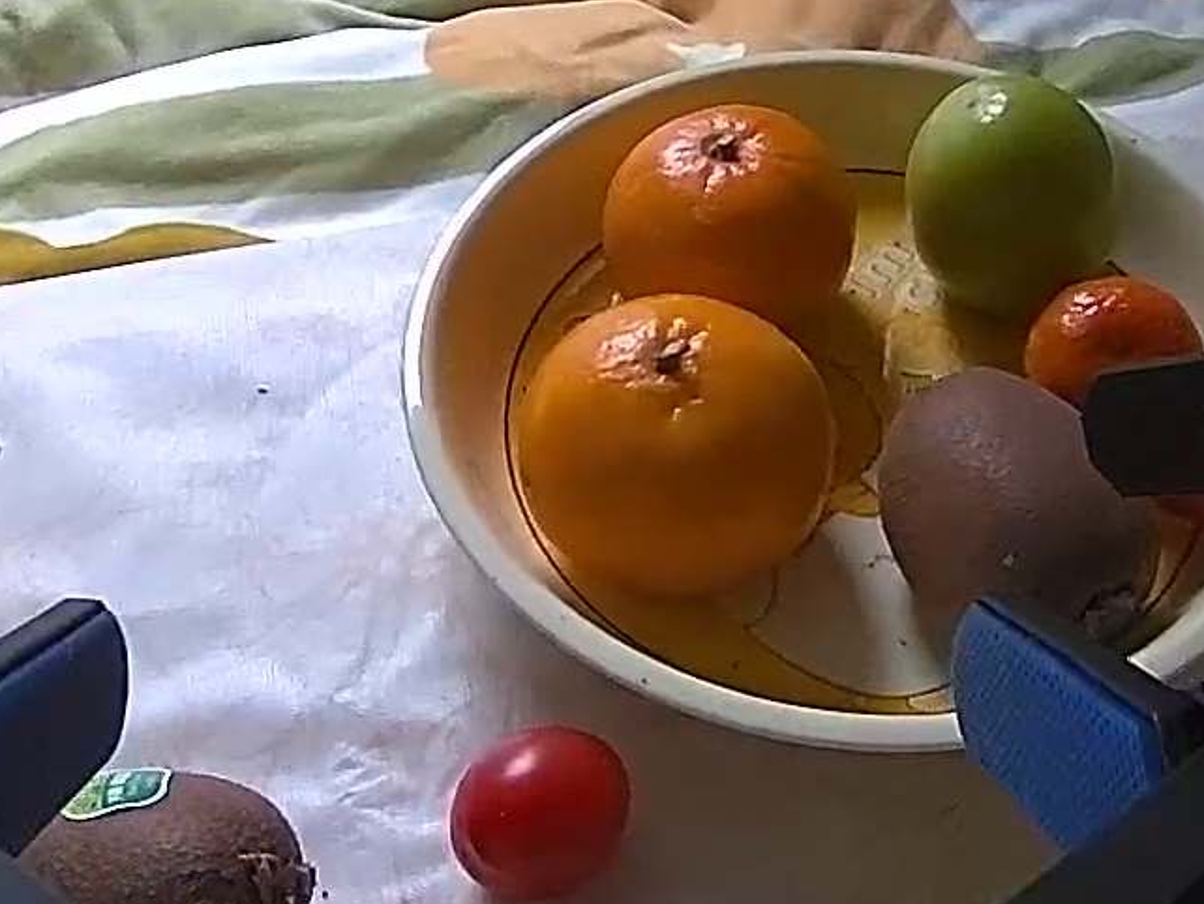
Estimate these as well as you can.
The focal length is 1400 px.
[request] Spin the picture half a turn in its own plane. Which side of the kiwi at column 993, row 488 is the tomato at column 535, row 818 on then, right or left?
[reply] right
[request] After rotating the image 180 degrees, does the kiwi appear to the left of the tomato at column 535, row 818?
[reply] yes
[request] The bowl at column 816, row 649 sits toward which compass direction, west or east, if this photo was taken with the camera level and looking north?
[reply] east
